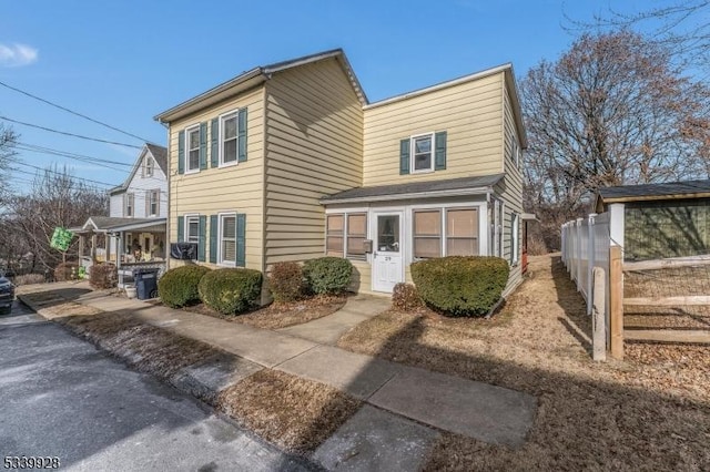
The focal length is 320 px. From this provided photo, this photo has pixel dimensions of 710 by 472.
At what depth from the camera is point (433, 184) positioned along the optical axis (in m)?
9.30

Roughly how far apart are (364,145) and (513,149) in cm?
535

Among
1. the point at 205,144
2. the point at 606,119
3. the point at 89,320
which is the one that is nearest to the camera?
the point at 89,320

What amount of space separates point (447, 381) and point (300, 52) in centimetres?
1011

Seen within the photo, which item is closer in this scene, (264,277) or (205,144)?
(264,277)

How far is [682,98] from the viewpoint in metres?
11.5

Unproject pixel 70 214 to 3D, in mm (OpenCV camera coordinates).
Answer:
(-23742, -1805, 26688)

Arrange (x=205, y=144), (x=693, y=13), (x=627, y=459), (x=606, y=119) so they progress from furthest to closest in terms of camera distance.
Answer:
(x=606, y=119), (x=205, y=144), (x=693, y=13), (x=627, y=459)

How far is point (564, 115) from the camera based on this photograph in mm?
23250

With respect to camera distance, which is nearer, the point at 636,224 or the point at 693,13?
the point at 693,13

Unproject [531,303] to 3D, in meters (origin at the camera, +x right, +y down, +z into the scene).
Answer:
(4.56, 1.73, 8.25)

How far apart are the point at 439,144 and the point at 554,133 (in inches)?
756

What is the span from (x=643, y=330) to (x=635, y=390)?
146 centimetres

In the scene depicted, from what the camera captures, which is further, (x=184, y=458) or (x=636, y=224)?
(x=636, y=224)

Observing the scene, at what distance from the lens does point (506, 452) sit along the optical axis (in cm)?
279

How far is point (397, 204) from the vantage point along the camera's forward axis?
30.3ft

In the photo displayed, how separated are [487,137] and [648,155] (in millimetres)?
16642

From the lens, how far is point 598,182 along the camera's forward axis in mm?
21672

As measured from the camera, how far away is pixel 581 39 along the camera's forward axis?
20.9 m

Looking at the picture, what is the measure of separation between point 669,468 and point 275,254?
8022 millimetres

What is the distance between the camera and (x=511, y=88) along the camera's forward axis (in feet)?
32.4

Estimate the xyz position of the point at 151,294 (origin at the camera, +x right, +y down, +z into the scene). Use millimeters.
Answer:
(-7031, 2011, 11047)

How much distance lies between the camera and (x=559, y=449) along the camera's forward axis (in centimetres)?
280
